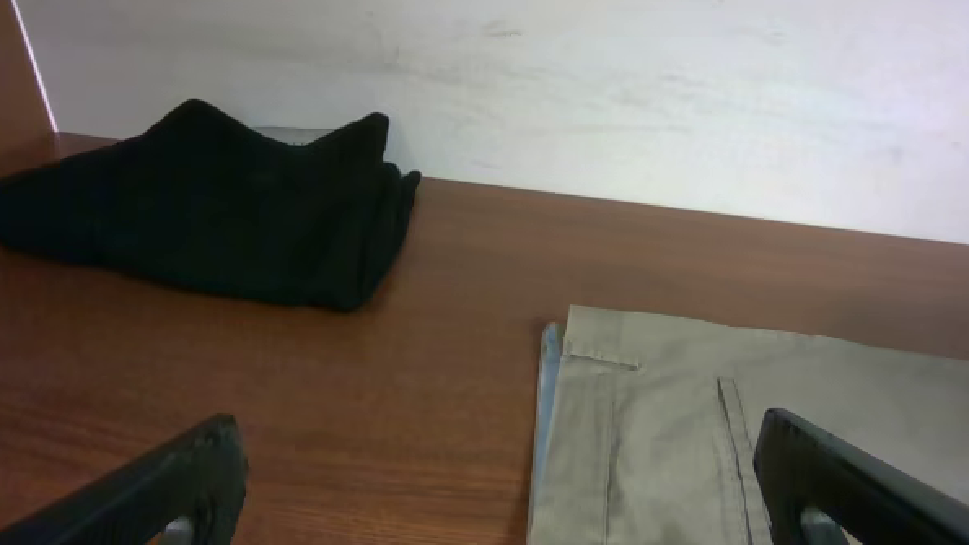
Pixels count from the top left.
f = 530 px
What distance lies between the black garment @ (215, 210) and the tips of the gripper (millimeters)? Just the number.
443
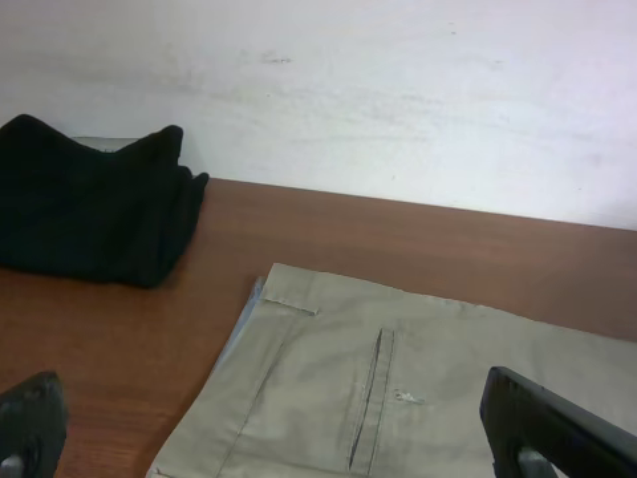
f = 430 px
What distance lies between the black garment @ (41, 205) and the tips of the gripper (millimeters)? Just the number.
442
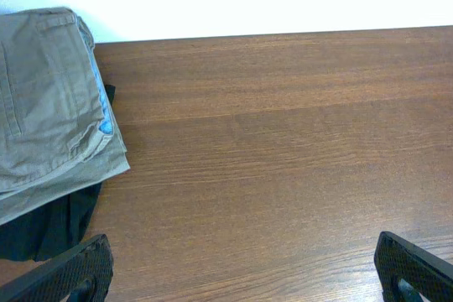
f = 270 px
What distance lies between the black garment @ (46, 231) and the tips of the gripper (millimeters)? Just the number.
361
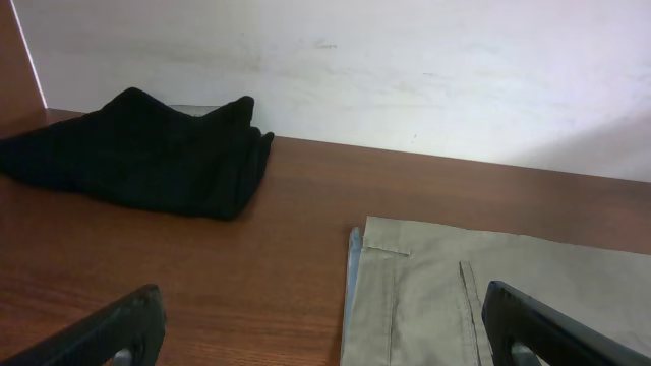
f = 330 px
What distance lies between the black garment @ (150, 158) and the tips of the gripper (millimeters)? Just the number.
439
